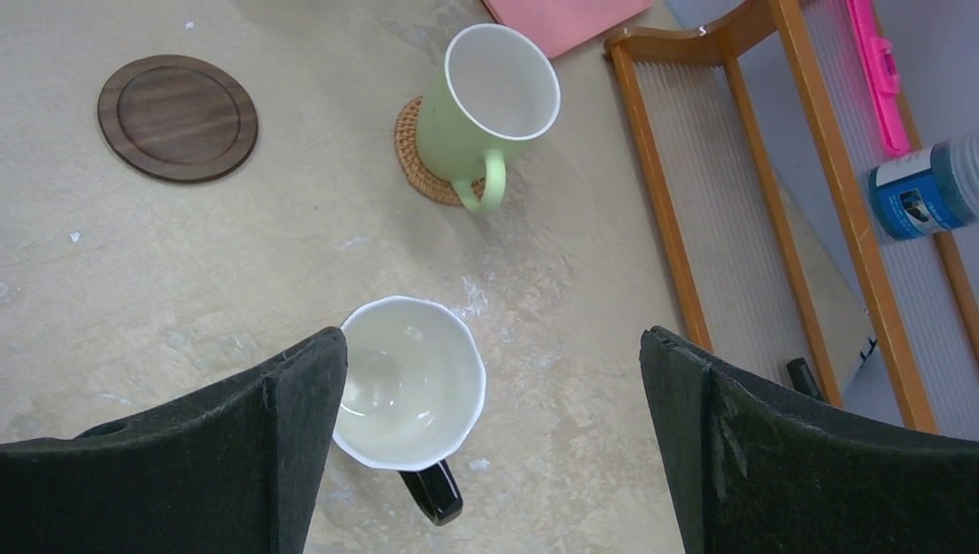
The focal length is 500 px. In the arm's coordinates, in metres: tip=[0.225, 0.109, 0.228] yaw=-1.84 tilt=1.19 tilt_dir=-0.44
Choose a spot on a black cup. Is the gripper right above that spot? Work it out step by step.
Black cup: at (410, 381)
Where the gripper would land: (371, 382)
Offset right in the picture ~ 0.023 m
Offset up in the picture ~ 0.000 m
Picture right, in the arm's axes = (cos(yaw), sin(yaw)) = (cos(-1.84), sin(-1.84)) = (-0.266, -0.964)
Picture up, in the arm's axes = (-sin(yaw), cos(yaw)) = (0.964, -0.266)
Move = offset right * picture right + offset up * picture up = 0.023 * (-0.266, -0.964) + 0.000 * (0.964, -0.266) = (-0.006, -0.022) m
Target = tip + move = (0.225, 0.109) + (-0.006, -0.022) = (0.219, 0.087) m
Distance to move = sqrt((-0.006)**2 + (-0.022)**2) = 0.023 m
Lined up (within 0.02 m)? 0.023 >= 0.02, so no
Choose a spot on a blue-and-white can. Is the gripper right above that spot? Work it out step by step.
Blue-and-white can: at (924, 191)
Where the gripper would land: (371, 382)
Offset right in the picture ~ 0.352 m
Offset up in the picture ~ 0.134 m
Picture right, in the arm's axes = (cos(yaw), sin(yaw)) = (cos(-1.84), sin(-1.84)) = (-0.266, -0.964)
Picture up, in the arm's axes = (-sin(yaw), cos(yaw)) = (0.964, -0.266)
Move = offset right * picture right + offset up * picture up = 0.352 * (-0.266, -0.964) + 0.134 * (0.964, -0.266) = (0.036, -0.375) m
Target = tip + move = (0.225, 0.109) + (0.036, -0.375) = (0.261, -0.266) m
Distance to move = sqrt(0.036**2 + (-0.375)**2) = 0.377 m
Lined up (within 0.02 m)? 0.377 >= 0.02, so no
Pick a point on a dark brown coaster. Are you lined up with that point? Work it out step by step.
Dark brown coaster: at (177, 115)
Where the gripper would land: (371, 382)
Offset right in the picture ~ -0.137 m
Offset up in the picture ~ 0.168 m
Picture right, in the arm's axes = (cos(yaw), sin(yaw)) = (cos(-1.84), sin(-1.84)) = (-0.266, -0.964)
Picture up, in the arm's axes = (-sin(yaw), cos(yaw)) = (0.964, -0.266)
Move = offset right * picture right + offset up * picture up = -0.137 * (-0.266, -0.964) + 0.168 * (0.964, -0.266) = (0.198, 0.087) m
Target = tip + move = (0.225, 0.109) + (0.198, 0.087) = (0.423, 0.196) m
Distance to move = sqrt(0.198**2 + 0.087**2) = 0.216 m
Lined up (within 0.02 m)? 0.216 >= 0.02, so no
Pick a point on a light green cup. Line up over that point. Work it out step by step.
Light green cup: at (491, 98)
Where the gripper would land: (371, 382)
Offset right in the picture ~ 0.064 m
Offset up in the picture ~ 0.201 m
Picture right, in the arm's axes = (cos(yaw), sin(yaw)) = (cos(-1.84), sin(-1.84)) = (-0.266, -0.964)
Picture up, in the arm's axes = (-sin(yaw), cos(yaw)) = (0.964, -0.266)
Move = offset right * picture right + offset up * picture up = 0.064 * (-0.266, -0.964) + 0.201 * (0.964, -0.266) = (0.177, -0.115) m
Target = tip + move = (0.225, 0.109) + (0.177, -0.115) = (0.402, -0.006) m
Distance to move = sqrt(0.177**2 + (-0.115)**2) = 0.211 m
Lined up before moving (within 0.02 m)? 0.211 >= 0.02, so no
